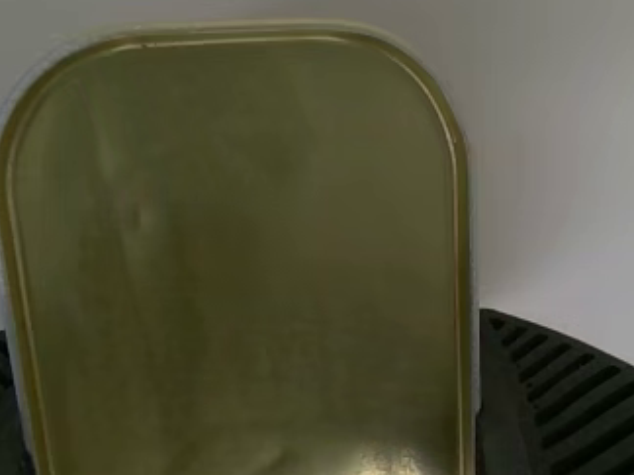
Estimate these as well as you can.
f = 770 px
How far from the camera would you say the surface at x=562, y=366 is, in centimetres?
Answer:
9.8cm
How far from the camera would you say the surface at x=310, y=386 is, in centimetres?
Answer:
8.9cm
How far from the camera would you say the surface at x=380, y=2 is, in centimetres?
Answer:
13.6cm
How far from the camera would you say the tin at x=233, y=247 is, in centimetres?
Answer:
8.7cm
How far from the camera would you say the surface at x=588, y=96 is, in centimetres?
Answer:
14.3cm
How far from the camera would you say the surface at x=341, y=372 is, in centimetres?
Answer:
8.9cm
